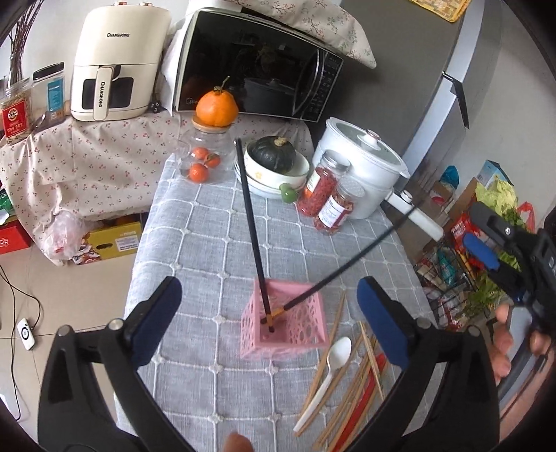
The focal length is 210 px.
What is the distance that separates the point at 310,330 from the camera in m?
0.211

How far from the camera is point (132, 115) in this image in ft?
1.300

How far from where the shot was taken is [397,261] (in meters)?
0.453

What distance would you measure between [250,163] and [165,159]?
0.259m

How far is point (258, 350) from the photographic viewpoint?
18.7 cm

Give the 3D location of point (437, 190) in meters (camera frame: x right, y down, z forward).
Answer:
(2.061, -0.347, 1.994)

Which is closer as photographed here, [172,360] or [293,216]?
[172,360]

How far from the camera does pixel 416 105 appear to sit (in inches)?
19.33

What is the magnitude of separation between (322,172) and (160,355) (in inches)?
15.97

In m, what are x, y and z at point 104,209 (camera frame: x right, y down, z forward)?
(-0.421, -0.025, 0.428)

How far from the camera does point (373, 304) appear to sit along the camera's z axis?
0.087 metres

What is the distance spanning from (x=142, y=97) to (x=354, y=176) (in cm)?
52.9

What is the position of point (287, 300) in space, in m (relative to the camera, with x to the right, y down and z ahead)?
(0.022, 0.097, 0.241)

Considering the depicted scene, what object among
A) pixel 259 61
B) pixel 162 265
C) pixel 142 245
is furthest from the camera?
pixel 259 61

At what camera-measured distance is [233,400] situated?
18.4 centimetres

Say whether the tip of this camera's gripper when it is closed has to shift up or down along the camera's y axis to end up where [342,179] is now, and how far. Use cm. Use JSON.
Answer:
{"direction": "up", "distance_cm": 11.0}

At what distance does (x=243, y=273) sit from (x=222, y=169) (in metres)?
0.276

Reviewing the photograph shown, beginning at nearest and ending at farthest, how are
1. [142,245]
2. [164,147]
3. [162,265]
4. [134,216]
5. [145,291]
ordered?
1. [145,291]
2. [162,265]
3. [142,245]
4. [164,147]
5. [134,216]

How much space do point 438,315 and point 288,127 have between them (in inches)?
30.43

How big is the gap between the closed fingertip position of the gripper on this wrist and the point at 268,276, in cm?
21.0

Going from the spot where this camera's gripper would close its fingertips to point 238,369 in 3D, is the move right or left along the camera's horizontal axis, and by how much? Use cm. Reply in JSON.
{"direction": "left", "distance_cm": 3.7}

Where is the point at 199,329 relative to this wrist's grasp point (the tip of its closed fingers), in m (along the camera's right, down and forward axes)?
(-0.089, 0.108, 0.110)

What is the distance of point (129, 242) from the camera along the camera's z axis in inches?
21.41

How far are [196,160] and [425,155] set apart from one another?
2.191 feet

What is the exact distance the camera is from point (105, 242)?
0.487 metres

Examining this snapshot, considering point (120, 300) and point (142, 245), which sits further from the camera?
point (120, 300)
